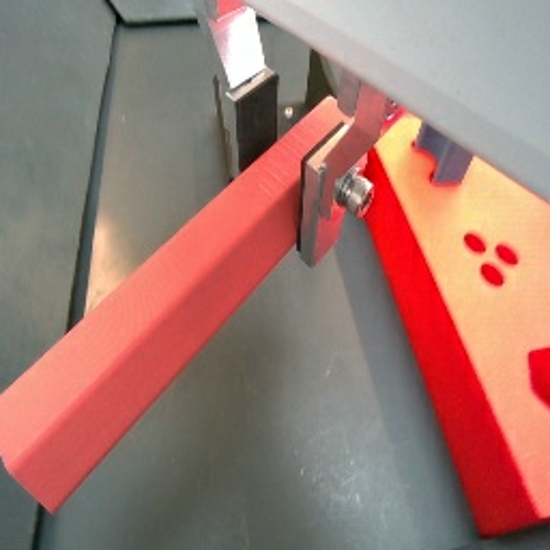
the depth at the spot at column 284, row 276?

10.4 inches

What's the range from the camera to the spot at column 385, row 424?

8.4 inches

camera to the spot at column 493, row 183 distance pls

9.9 inches

how far away is the spot at column 76, row 520 from the camera in this shot

7.1 inches

How far away from the viewer does the spot at column 306, row 424 sit?

8.3 inches

depth from camera for the spot at column 420, row 218

9.1 inches

How far is the spot at column 493, row 183 to the spot at column 284, row 276?

6.5 inches

